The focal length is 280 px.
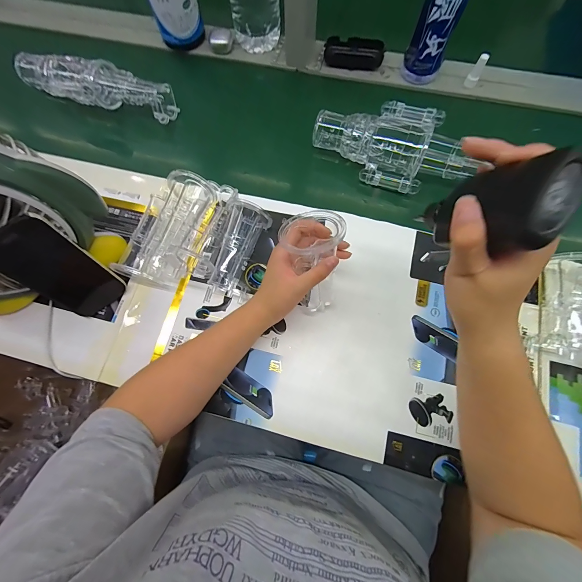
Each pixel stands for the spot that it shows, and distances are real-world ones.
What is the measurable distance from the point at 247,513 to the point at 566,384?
0.431 metres

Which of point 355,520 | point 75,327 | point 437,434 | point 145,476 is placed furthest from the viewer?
point 75,327

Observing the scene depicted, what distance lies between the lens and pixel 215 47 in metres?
0.571

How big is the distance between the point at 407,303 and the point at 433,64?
1.441ft

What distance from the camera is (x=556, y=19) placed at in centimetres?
68.7

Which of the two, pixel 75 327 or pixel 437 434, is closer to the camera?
pixel 437 434

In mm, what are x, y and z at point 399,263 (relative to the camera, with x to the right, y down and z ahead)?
(154, -38, 407)

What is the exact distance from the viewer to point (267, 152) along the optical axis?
0.793 m

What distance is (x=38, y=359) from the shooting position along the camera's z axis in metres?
0.397

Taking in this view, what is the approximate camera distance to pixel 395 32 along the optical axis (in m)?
0.789

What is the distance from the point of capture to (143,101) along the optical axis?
52.2 centimetres

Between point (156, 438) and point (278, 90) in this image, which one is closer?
point (156, 438)

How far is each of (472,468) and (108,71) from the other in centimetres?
80.5

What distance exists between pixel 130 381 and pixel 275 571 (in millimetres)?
243

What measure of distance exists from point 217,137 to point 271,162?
0.168 metres

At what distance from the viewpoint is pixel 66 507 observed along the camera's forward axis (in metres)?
0.216

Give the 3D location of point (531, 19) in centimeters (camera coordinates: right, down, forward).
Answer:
(57.3, -64.2, 70.9)

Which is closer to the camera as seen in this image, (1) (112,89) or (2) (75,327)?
(2) (75,327)

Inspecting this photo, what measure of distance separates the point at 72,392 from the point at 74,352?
16.76 inches

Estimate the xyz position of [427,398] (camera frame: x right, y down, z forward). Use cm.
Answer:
(18.2, 14.5, 37.6)

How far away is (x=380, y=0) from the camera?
2.461 ft

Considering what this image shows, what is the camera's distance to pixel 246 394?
1.236 feet

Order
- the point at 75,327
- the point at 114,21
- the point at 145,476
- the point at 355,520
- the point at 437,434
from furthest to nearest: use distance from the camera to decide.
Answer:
the point at 114,21 → the point at 75,327 → the point at 437,434 → the point at 355,520 → the point at 145,476
